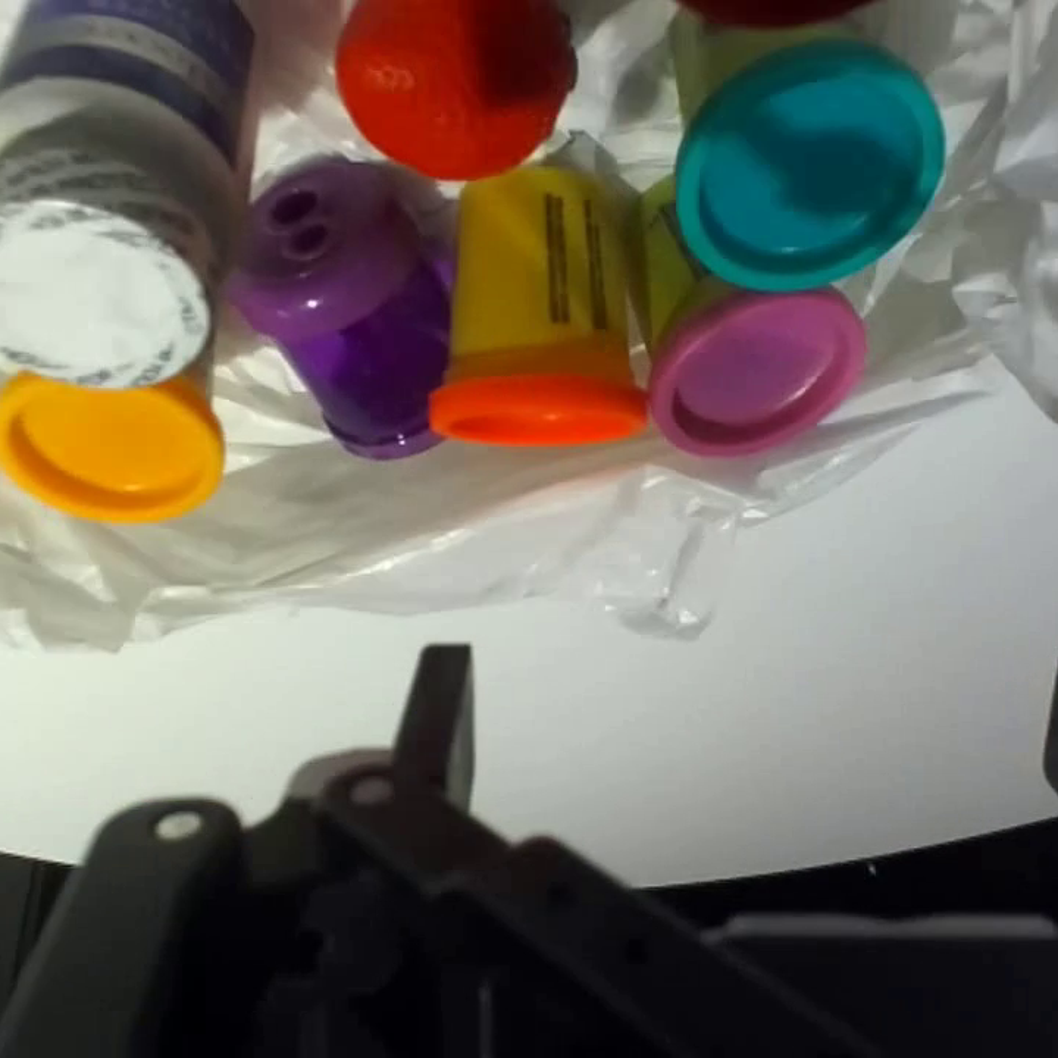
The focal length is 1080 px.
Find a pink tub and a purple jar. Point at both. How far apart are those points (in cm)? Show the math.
Pink tub: pixel (756, 375), depth ≈ 24.2 cm
Purple jar: pixel (354, 331), depth ≈ 24.4 cm
Gap in the image plane ≈ 9.1 cm
Depth gap = 24.4 - 24.2 = 0.2 cm
Straight-line distance = √(gap in the image plane² + depth gap²) = √(9.1² + 0.2²) = 9.1 cm
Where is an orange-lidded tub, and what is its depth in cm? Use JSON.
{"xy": [544, 274], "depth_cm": 23.6}
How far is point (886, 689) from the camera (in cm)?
54.0
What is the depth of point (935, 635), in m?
0.496
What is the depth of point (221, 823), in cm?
10.8
